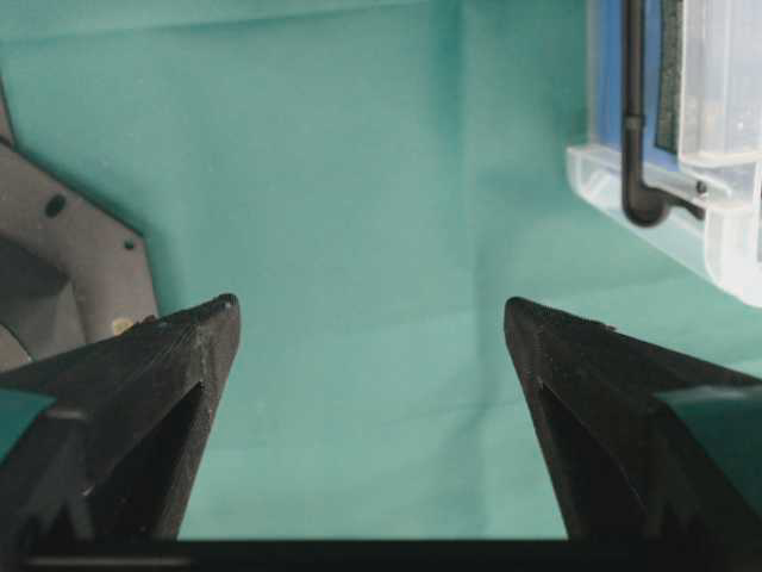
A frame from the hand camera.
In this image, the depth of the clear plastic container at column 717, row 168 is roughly 10.7 inches.
